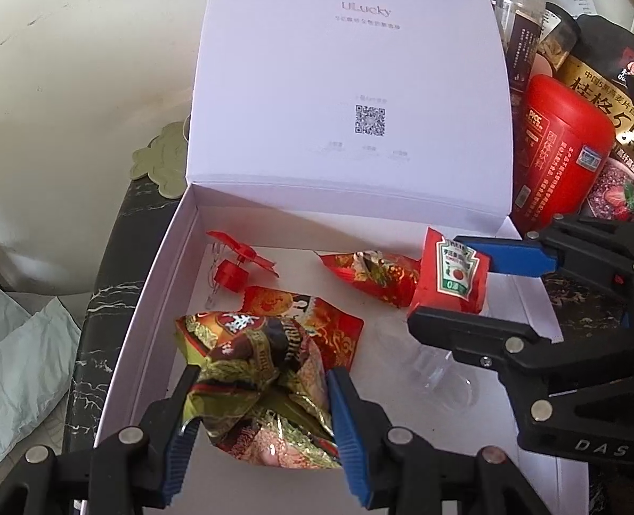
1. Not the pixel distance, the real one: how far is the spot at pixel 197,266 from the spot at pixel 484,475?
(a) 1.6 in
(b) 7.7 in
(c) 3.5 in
b
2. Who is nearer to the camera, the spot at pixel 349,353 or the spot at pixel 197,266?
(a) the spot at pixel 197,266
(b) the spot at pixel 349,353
b
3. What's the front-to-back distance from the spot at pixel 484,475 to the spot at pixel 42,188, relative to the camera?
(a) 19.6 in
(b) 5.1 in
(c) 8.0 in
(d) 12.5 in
d
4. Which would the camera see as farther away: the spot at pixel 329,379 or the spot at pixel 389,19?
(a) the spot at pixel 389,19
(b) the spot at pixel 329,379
a
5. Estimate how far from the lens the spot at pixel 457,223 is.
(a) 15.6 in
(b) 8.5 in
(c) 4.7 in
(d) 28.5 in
b
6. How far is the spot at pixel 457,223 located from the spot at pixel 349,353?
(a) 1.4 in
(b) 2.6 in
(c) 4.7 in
c
